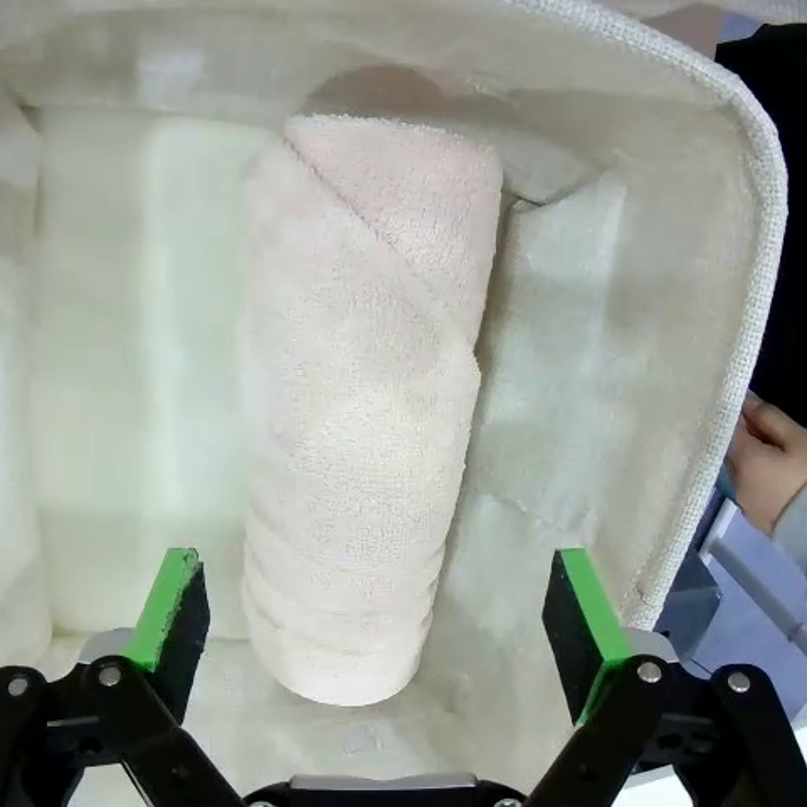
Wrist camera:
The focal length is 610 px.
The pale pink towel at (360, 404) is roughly 7 centimeters across.
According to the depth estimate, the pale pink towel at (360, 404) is 17 centimeters from the camera.
